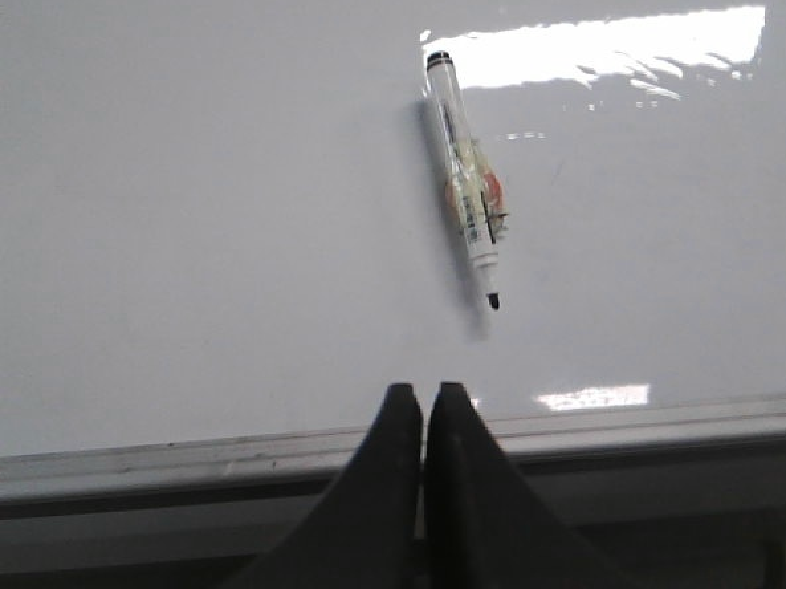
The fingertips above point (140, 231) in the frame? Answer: no
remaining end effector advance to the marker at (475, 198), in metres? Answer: 0.214 m
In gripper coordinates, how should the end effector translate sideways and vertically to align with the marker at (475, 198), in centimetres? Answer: right by 2.8 cm, down by 2.1 cm
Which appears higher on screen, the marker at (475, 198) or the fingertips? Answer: the marker at (475, 198)
